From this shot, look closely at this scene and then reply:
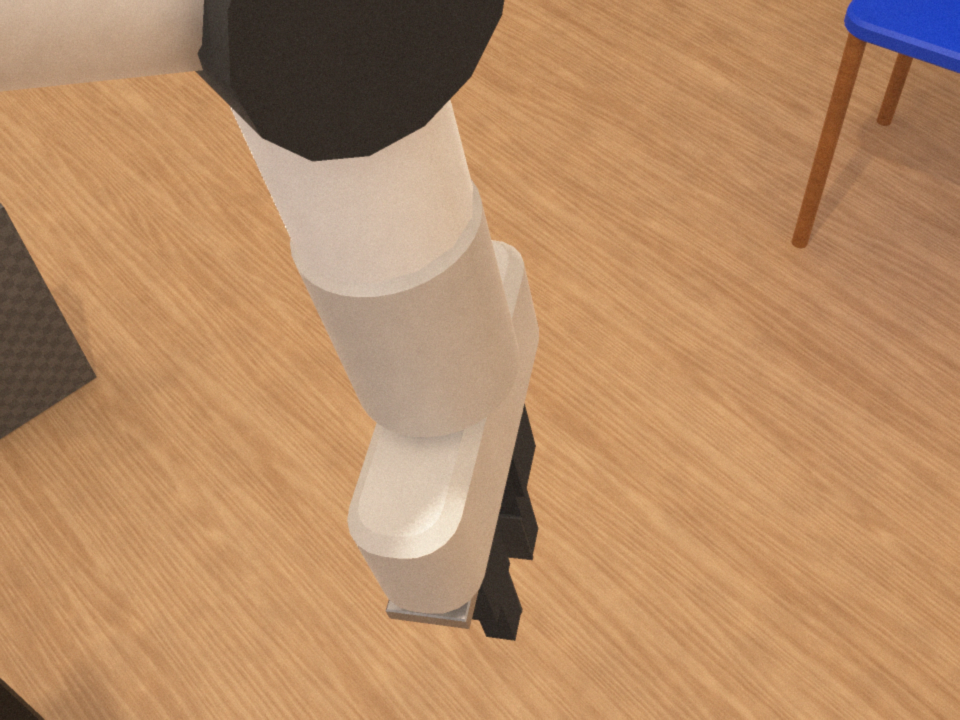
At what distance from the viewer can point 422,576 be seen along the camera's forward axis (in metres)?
0.27

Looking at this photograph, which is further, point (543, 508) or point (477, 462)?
point (543, 508)

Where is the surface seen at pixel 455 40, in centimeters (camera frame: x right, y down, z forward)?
(-0.4, -5.8, 19.3)

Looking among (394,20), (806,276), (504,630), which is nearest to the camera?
(394,20)

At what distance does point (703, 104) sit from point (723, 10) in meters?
0.32

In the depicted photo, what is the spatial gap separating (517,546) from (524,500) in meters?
0.02

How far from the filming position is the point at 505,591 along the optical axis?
1.186ft

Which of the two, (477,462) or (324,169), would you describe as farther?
(477,462)

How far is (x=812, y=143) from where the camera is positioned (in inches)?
79.53

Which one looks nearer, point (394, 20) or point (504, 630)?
point (394, 20)

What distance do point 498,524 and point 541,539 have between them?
3.850 ft

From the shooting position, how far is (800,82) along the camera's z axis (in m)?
2.13

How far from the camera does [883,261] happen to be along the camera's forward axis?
6.013 feet

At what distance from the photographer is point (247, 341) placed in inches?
70.12

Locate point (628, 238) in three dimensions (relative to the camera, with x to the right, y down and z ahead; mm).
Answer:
(263, -215, 1889)

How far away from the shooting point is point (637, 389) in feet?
5.54

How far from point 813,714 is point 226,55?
4.543 ft

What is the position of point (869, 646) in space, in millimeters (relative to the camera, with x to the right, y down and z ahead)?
(518, 381, 1420)

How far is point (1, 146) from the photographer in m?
2.11

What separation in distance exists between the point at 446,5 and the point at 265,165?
0.173 feet

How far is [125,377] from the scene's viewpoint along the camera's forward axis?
1.75m

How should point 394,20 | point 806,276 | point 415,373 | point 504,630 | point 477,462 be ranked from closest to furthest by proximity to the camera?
1. point 394,20
2. point 415,373
3. point 477,462
4. point 504,630
5. point 806,276
